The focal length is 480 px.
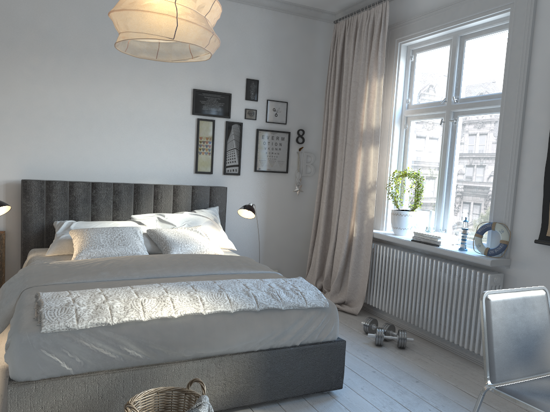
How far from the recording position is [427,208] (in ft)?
12.8

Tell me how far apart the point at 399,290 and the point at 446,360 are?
70 cm

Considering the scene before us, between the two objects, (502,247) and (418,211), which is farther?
(418,211)

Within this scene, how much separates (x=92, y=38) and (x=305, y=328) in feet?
9.74

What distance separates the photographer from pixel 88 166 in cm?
400

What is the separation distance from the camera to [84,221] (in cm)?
388

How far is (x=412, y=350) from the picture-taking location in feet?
11.2

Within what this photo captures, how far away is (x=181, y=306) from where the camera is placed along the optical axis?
226 centimetres

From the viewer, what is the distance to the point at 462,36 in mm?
3563

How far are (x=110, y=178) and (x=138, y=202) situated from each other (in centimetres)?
32

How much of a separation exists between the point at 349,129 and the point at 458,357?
2.07 meters

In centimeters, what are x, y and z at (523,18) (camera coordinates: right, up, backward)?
(156, 123, -298)

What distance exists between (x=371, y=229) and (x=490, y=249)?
1.11m

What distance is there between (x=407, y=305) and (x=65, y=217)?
2.83 m

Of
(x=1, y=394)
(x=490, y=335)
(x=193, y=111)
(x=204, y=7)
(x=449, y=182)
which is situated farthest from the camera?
(x=193, y=111)

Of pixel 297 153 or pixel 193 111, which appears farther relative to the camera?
pixel 297 153

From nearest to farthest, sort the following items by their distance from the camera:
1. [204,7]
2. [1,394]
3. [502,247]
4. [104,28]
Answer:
[204,7]
[1,394]
[502,247]
[104,28]

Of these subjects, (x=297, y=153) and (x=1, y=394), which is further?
(x=297, y=153)

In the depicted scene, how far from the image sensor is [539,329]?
6.72 feet

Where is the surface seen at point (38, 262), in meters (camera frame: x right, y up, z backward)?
(-1.59, -0.32, -3.19)

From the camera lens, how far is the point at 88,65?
391cm

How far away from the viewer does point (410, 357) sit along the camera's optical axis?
10.8 feet

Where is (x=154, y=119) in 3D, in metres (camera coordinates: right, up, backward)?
(-1.06, 0.84, -4.19)
